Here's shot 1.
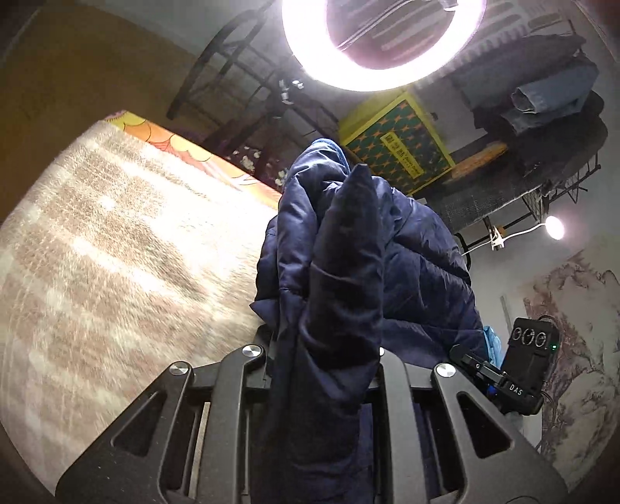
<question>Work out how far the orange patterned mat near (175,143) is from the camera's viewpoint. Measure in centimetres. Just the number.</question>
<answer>20.7</answer>
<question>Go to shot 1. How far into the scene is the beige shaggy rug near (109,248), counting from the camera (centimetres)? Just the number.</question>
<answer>12.7</answer>
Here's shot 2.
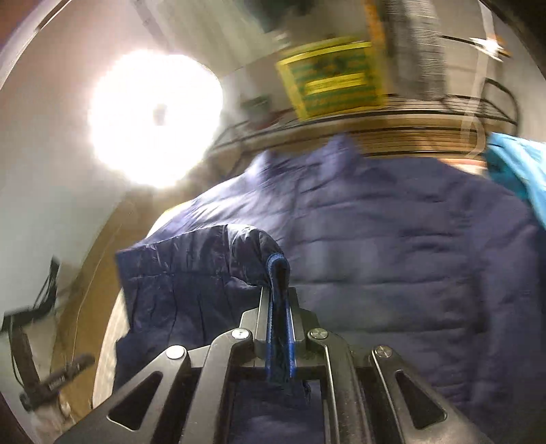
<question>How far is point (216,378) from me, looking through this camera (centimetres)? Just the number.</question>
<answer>5.3</answer>
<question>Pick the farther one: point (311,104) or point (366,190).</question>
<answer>point (311,104)</answer>
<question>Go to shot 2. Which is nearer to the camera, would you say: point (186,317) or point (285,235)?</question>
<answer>point (186,317)</answer>
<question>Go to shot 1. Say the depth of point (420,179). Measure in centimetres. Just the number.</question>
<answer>74.4</answer>
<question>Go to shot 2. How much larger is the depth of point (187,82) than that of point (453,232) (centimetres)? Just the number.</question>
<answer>19.5</answer>
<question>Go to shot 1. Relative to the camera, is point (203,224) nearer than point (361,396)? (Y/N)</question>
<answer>N</answer>
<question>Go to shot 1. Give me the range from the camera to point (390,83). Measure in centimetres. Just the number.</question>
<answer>23.8</answer>
